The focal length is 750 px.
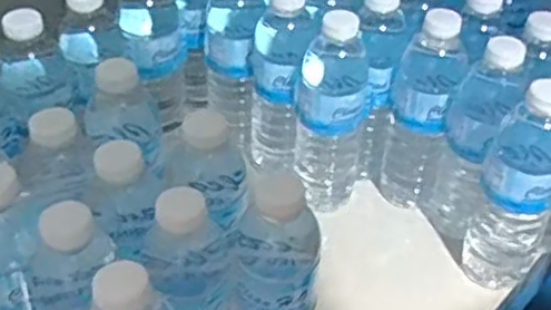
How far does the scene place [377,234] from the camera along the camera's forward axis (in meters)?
0.734

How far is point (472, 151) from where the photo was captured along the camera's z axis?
651mm

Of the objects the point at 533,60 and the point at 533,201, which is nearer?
the point at 533,201

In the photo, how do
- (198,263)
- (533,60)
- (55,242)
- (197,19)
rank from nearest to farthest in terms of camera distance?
(55,242) < (198,263) < (533,60) < (197,19)

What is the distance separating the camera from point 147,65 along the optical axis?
73.2 cm

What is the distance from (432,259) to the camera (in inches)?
28.21

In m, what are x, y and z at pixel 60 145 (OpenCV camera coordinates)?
(-0.149, -0.007, 0.526)

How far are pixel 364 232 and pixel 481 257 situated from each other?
0.370 feet

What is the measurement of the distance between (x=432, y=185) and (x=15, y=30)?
40.8 centimetres

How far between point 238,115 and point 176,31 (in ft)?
0.345

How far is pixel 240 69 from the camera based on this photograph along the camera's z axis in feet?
2.429

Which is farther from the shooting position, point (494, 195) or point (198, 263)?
point (494, 195)

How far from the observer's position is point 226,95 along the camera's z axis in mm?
769

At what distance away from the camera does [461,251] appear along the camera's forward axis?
71.2 centimetres

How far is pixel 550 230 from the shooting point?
0.685 m

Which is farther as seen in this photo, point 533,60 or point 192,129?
point 533,60

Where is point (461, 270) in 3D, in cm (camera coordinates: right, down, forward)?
(17.3, 10.7, 69.8)

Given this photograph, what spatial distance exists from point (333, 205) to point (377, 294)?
0.108 meters

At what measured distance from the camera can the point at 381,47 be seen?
27.37 inches

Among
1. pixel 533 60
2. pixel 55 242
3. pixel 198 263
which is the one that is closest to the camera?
pixel 55 242

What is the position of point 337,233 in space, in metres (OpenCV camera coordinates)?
(0.060, 0.075, 0.723)

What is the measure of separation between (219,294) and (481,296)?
27.9 centimetres

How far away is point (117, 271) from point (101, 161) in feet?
0.339
